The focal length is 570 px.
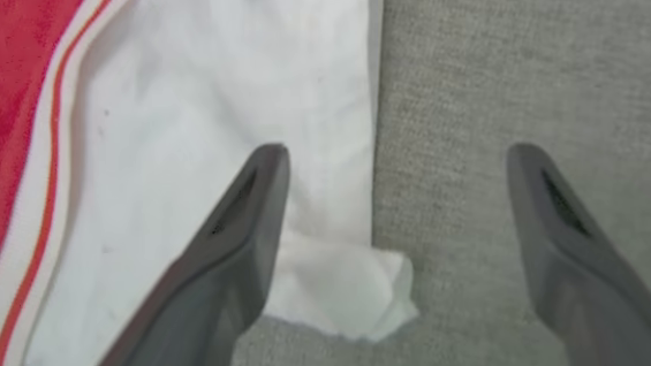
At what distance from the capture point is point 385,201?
5.67 inches

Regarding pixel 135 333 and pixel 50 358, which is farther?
pixel 50 358

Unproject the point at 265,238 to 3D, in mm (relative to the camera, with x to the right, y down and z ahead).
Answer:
(-10, 9, 95)

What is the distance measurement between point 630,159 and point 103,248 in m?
0.14

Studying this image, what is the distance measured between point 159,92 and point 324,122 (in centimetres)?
4.4

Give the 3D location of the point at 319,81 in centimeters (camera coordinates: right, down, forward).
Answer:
(-0.1, -2.5, 13.8)

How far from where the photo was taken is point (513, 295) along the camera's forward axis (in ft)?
0.45

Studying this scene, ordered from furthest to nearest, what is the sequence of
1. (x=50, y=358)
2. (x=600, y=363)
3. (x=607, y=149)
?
(x=50, y=358)
(x=607, y=149)
(x=600, y=363)

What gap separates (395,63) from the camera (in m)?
0.15

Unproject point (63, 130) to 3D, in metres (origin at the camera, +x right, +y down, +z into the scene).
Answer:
(-0.068, -0.014, 0.154)

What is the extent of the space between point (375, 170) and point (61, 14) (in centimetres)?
9.8

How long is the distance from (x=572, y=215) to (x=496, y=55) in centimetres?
6.6

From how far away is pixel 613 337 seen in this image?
0.07 metres

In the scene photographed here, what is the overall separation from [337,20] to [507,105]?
4.9 centimetres

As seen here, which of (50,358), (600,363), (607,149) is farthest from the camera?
(50,358)

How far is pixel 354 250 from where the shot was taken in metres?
0.14

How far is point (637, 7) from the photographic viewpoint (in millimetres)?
135

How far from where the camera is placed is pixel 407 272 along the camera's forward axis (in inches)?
5.52

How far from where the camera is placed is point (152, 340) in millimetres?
75

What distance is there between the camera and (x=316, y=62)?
137mm

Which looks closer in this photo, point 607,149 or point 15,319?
point 607,149

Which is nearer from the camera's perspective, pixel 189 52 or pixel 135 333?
pixel 135 333
